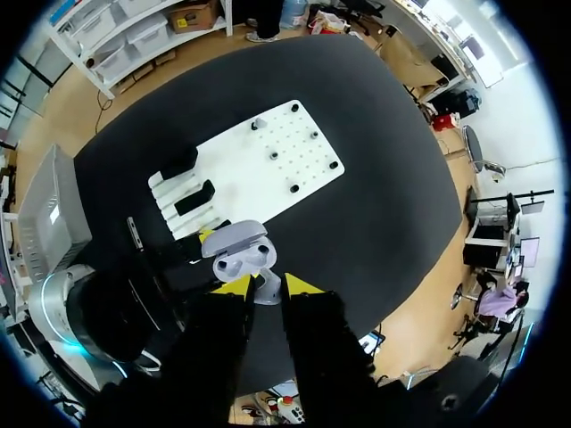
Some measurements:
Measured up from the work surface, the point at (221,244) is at 16.0 centimeters.
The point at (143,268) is 14.9 centimeters above the work surface.
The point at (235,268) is 14.9 centimeters above the work surface.
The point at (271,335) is 0.0 centimeters above the work surface.
